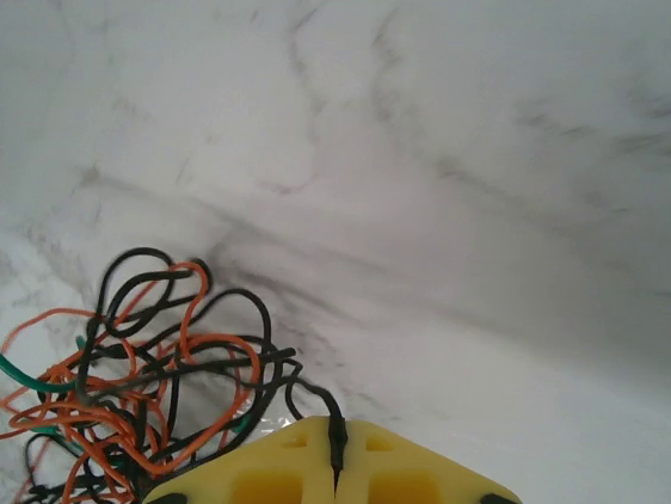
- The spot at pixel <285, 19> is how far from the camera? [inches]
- 7.2 inches
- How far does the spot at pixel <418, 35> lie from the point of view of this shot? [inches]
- 6.4 inches
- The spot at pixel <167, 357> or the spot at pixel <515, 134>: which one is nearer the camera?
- The spot at pixel <515, 134>
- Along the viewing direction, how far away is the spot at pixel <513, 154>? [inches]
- 5.8 inches
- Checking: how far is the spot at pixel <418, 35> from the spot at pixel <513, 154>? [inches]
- 2.1 inches
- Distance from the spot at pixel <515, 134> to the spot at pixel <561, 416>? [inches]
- 3.4 inches
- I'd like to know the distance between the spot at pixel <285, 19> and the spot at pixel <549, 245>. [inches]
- 5.0 inches
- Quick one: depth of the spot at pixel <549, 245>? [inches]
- 5.6 inches
